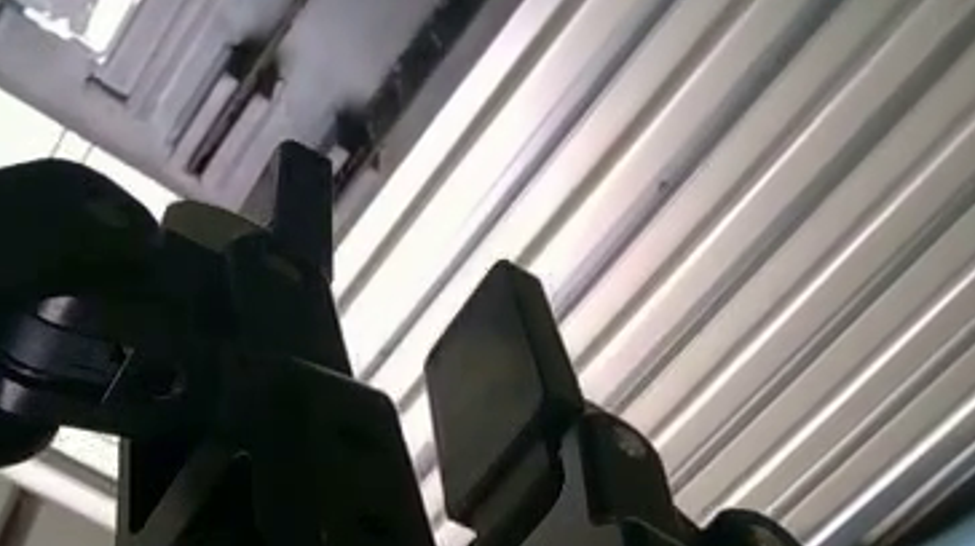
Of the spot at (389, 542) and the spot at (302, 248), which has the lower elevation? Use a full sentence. The one that's lower is the spot at (302, 248).
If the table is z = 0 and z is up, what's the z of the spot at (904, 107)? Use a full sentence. Relative to the table, the height of the spot at (904, 107) is 0 millimetres.
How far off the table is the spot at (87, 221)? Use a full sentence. The spot at (87, 221) is 209 millimetres above the table.
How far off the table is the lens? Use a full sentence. The lens's height over the table is 303 millimetres.
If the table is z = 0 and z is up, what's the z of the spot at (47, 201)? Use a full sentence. Measured up from the table, the spot at (47, 201) is at 209 millimetres.
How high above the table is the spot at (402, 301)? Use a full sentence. Measured up from the table, the spot at (402, 301) is at 0 millimetres.
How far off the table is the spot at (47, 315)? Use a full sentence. The spot at (47, 315) is 219 millimetres above the table.
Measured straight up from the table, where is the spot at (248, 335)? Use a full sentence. Measured up from the table, the spot at (248, 335) is at 213 millimetres.
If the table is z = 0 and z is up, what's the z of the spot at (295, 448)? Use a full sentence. The spot at (295, 448) is 234 millimetres above the table.
